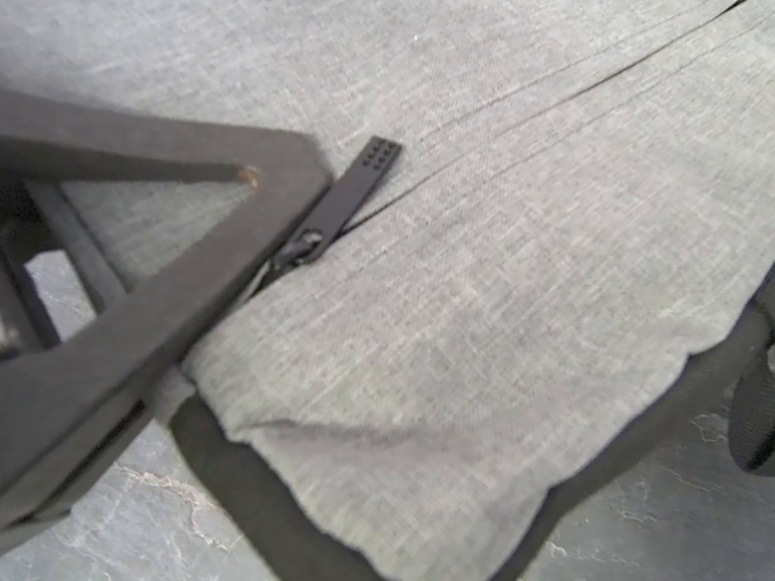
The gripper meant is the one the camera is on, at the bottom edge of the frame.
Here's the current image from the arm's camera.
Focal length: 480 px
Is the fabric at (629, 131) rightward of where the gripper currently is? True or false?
True.
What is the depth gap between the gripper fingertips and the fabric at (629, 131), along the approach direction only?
0.075 metres.
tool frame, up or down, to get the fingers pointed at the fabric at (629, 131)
Up.
